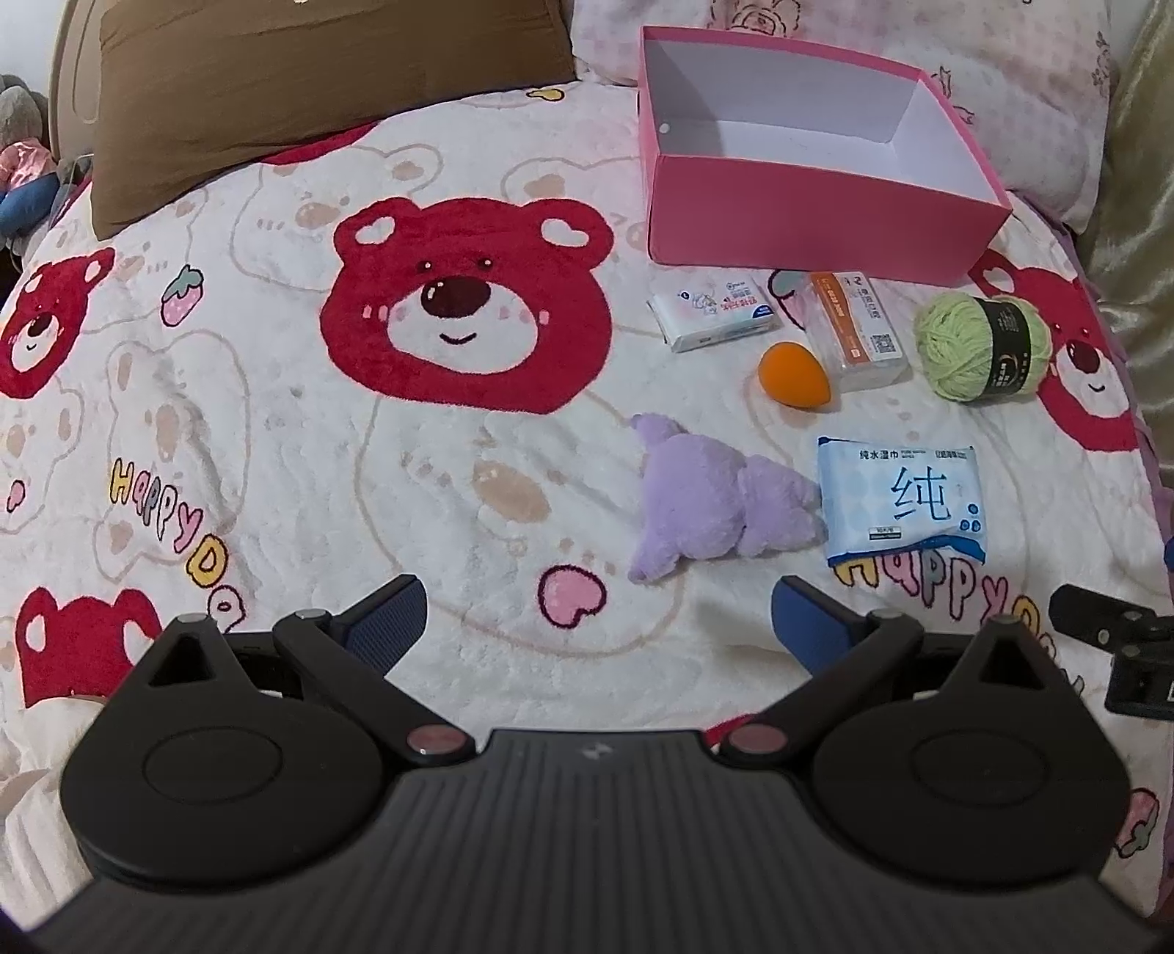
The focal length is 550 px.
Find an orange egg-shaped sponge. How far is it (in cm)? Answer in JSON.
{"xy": [797, 373], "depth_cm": 33.6}
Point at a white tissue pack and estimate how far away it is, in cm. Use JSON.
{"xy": [712, 312], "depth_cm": 37.2}
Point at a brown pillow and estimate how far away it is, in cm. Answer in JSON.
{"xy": [294, 96], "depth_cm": 43.1}
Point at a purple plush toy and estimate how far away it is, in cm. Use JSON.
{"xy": [716, 507], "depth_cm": 29.4}
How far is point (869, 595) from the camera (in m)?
0.307
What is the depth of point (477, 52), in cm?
44.4
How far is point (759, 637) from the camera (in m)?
0.295
